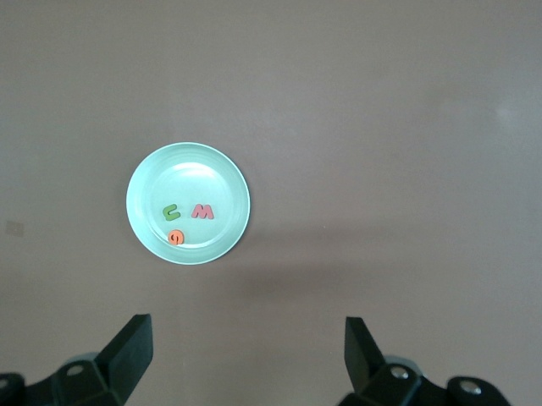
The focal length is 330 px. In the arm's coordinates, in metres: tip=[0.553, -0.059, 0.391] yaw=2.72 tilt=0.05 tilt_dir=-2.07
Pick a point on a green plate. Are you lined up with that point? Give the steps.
Green plate: pixel (189, 156)
Where the gripper would land: (263, 224)
Error right in the picture ≈ -0.120 m
Error up in the picture ≈ 0.115 m
Picture right, in the arm's axes = (cos(yaw), sin(yaw)) = (cos(2.72), sin(2.72)) = (-0.912, 0.409)
Picture up, in the arm's axes = (-sin(yaw), cos(yaw)) = (-0.409, -0.912)
Move = error right × picture right + error up × picture up = -0.120 × (-0.912, 0.409) + 0.115 × (-0.409, -0.912) = (0.062, -0.154) m
Goal = tip + move = (0.553, -0.059) + (0.062, -0.154) = (0.615, -0.213) m
Length of the move = √(0.062² + (-0.154)²) = 0.166 m
Lined up (within 0.02 m)? 0.166 ≥ 0.02, so no
